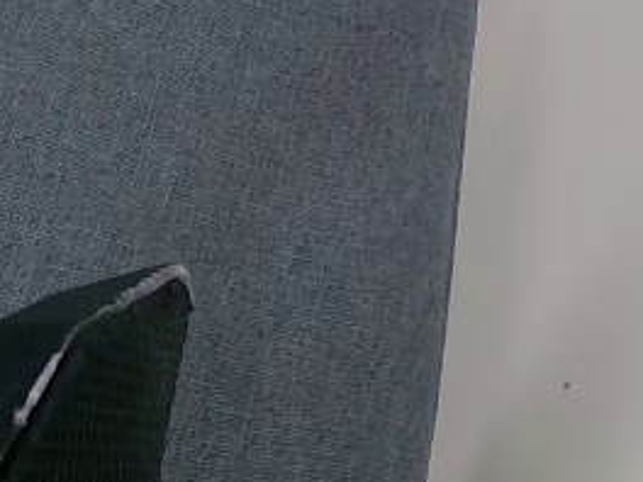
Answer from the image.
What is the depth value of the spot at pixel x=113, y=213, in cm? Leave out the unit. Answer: 13.6
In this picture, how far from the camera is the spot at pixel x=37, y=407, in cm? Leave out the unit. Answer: 7.0
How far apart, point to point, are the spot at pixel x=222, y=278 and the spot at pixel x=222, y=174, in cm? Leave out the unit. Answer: 1.6
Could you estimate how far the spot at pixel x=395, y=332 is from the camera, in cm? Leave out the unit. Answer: 15.7
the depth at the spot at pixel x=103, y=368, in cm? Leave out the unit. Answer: 8.0
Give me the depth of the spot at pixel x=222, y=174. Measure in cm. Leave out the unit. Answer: 14.5
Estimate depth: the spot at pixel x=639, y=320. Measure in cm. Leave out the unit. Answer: 22.1
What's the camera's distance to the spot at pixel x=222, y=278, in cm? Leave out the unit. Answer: 14.2
